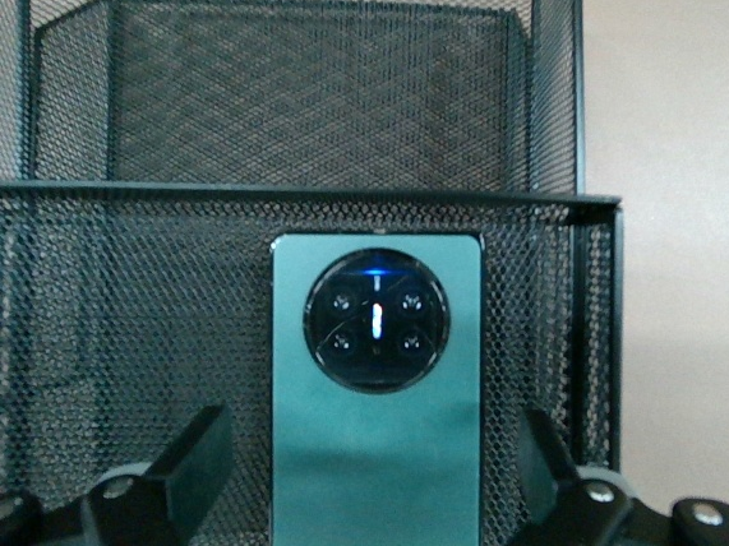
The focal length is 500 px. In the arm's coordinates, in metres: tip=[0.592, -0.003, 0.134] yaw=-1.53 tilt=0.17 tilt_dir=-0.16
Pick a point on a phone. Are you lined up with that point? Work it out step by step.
Phone: pixel (378, 445)
Where the gripper would land: (379, 421)
Gap right in the image ≈ 0.000 m
Gap up in the image ≈ -0.007 m
Image right, in the arm's axes = (cos(yaw), sin(yaw)) = (cos(-1.53), sin(-1.53)) = (0.041, -0.999)
Image up, in the arm's axes = (-sin(yaw), cos(yaw)) = (0.999, 0.041)
Move = gap right * image right + gap up * image up = 0.000 * (0.041, -0.999) + (-0.007) * (0.999, 0.041) = (-0.007, 0.000) m
Goal = tip + move = (0.592, -0.003) + (-0.007, 0.000) = (0.585, -0.003) m
Length of the move = sqrt((-0.007)^2 + 0.000^2) = 0.007 m
Lined up (within 0.02 m)? 0.007 < 0.02, so yes
